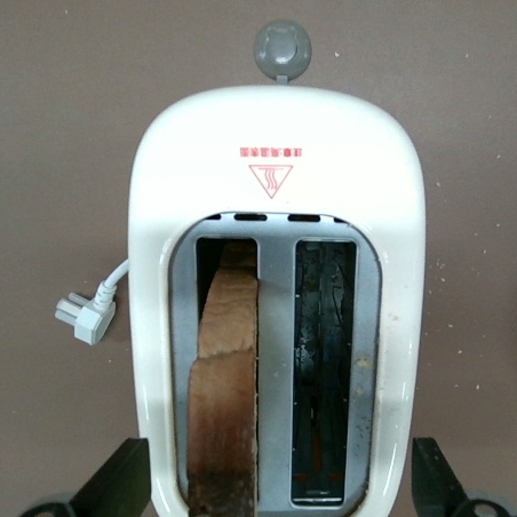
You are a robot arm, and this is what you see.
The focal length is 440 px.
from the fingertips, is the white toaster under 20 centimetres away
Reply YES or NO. YES
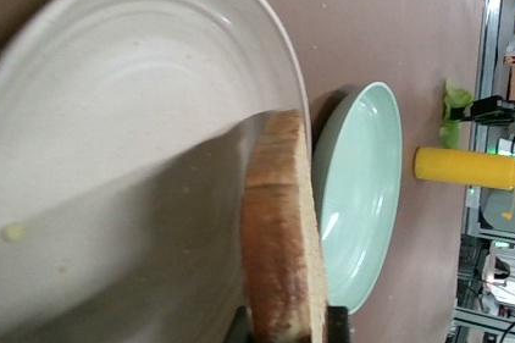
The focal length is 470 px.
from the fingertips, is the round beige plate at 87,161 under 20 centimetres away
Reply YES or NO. YES
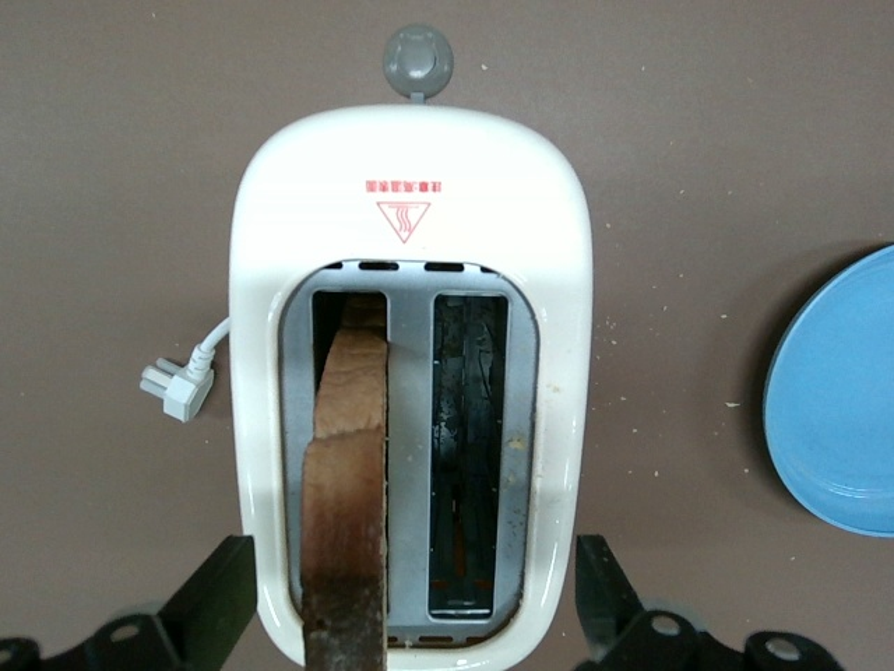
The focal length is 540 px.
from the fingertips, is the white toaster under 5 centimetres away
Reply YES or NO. NO
